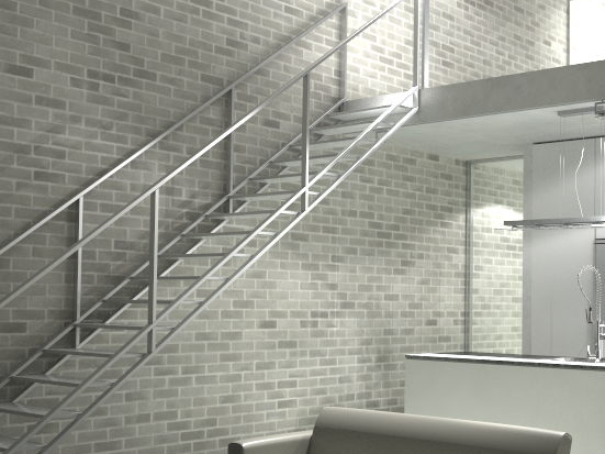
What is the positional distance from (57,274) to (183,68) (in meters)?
2.00

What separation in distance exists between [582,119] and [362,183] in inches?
87.5

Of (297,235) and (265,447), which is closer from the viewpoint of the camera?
(265,447)

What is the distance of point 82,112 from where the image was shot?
7161 mm

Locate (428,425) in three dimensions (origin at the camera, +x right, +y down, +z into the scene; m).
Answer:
(0.77, 1.21, 5.84)

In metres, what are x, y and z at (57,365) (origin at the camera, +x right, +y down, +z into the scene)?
(-1.70, 0.96, 6.83)

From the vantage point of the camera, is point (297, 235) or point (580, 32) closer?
point (297, 235)

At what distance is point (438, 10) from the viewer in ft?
34.5

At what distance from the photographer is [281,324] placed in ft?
28.1

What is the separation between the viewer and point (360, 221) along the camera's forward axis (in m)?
9.41

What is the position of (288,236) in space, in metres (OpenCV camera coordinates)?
(-0.12, 0.09, 8.66)

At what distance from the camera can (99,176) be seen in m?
7.24

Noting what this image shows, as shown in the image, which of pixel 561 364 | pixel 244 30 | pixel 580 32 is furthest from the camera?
pixel 580 32

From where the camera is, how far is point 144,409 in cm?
744

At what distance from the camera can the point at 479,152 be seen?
10185 mm

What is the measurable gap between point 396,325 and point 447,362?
2035 mm

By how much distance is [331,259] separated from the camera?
29.8 ft

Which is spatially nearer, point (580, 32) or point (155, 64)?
point (155, 64)

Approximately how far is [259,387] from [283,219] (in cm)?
149

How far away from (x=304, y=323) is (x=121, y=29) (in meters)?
3.03

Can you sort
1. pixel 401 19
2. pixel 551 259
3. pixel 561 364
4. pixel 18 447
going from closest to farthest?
pixel 18 447
pixel 561 364
pixel 551 259
pixel 401 19

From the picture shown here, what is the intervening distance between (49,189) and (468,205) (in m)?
5.25

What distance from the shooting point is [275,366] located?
27.8ft
